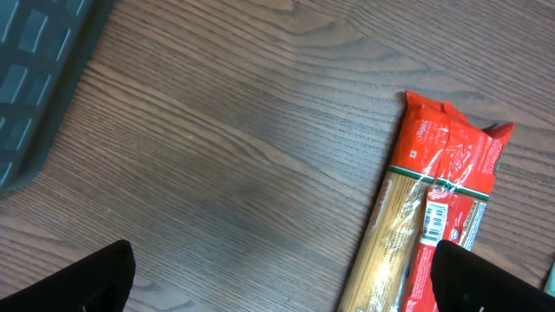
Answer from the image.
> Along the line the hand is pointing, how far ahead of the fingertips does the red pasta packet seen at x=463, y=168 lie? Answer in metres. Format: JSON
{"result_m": 0.12}
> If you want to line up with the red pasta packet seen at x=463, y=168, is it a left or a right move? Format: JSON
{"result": "right"}
